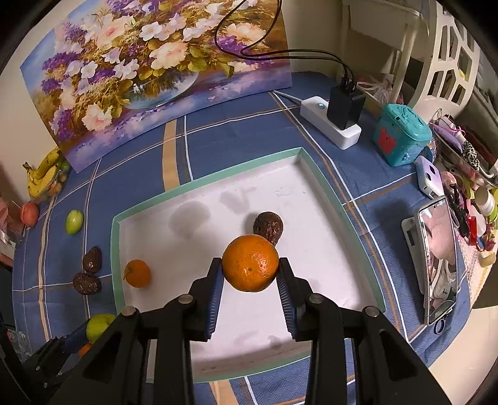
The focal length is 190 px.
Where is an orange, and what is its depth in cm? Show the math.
Position in the image: (249, 260)
Edge pixels: (250, 234), (250, 291)
Size in pixels = 291 − 234 = 57 px
Physical size ≈ 3.4 cm
Depth = focal length × physical size / size in pixels = 190 × 3.4 / 57 = 11.3 cm
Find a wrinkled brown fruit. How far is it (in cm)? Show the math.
Position in the image: (268, 225)
Edge pixels: (256, 218), (281, 234)
Size in pixels = √((281 − 256)² + (234 − 218)²) = 30 px
Physical size ≈ 3.2 cm
Depth = focal length × physical size / size in pixels = 190 × 3.2 / 30 = 20.3 cm
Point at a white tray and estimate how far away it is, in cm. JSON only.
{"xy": [177, 231], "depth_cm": 23.9}
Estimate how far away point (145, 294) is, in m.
0.207
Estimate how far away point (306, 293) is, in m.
0.082
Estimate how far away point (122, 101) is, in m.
0.280
